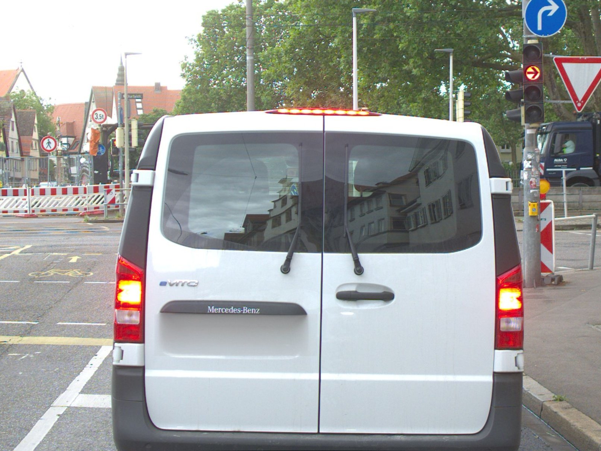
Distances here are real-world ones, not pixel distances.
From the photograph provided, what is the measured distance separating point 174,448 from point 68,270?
583 inches

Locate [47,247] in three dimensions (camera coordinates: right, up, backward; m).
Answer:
(-5.20, -0.45, -26.42)

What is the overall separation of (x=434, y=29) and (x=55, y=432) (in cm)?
3564

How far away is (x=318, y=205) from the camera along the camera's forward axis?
213 inches

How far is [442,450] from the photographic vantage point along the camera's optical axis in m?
5.43

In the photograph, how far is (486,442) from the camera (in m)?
5.49

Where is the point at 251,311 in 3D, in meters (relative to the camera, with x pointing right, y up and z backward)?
(-0.21, -0.36, -5.45)

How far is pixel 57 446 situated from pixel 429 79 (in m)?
43.4

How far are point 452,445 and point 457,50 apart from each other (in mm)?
43907

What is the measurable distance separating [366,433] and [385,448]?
0.47ft

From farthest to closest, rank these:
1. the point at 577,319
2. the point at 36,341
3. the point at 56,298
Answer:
the point at 56,298
the point at 577,319
the point at 36,341

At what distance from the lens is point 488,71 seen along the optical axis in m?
56.4

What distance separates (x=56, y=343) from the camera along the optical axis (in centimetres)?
1198

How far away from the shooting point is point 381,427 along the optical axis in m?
5.49

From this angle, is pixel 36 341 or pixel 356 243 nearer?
pixel 356 243

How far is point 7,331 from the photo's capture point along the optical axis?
12.8 m

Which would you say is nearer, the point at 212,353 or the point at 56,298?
the point at 212,353

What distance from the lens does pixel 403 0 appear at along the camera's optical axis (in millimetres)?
42003

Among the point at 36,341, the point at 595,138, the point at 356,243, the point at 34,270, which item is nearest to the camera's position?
the point at 356,243

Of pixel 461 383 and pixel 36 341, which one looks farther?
pixel 36 341

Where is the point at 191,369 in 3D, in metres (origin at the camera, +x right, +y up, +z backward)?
(-0.45, -0.59, -5.33)

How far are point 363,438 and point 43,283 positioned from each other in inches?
510

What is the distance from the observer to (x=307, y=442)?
215 inches
